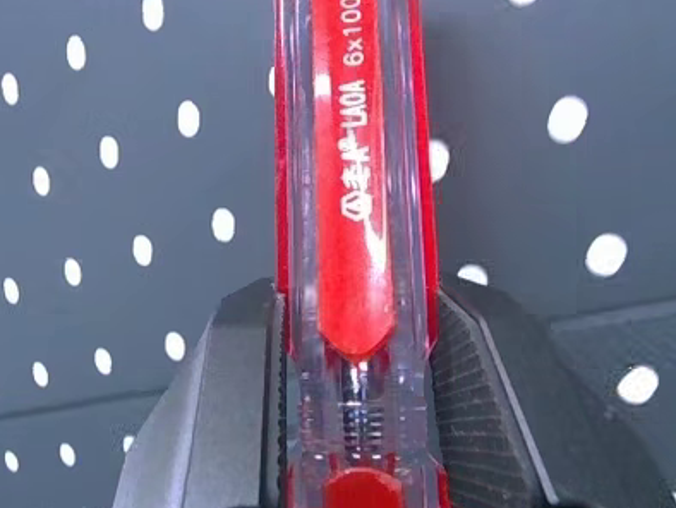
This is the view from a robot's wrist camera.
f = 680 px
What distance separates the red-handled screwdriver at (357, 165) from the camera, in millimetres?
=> 89
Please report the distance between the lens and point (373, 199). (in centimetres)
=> 9
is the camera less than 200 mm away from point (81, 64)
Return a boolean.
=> True
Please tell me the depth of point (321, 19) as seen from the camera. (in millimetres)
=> 93
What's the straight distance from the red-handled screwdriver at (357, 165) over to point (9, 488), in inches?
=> 6
